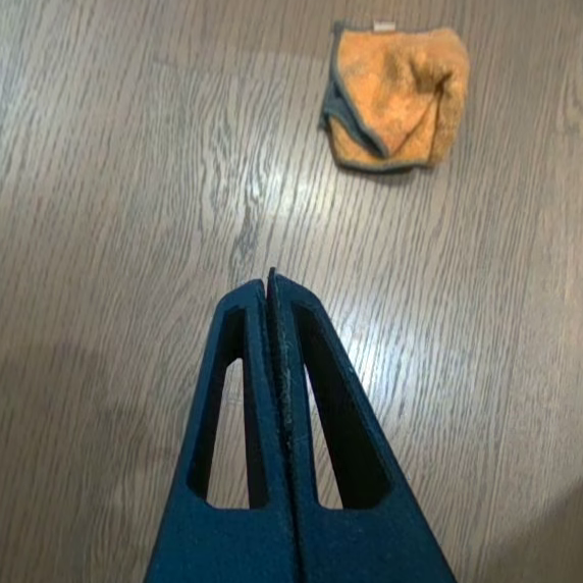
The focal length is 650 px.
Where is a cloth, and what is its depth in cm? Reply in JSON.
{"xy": [400, 71], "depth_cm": 58.0}
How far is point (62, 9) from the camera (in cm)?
62.4
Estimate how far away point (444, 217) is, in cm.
60.7
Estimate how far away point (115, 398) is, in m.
0.597
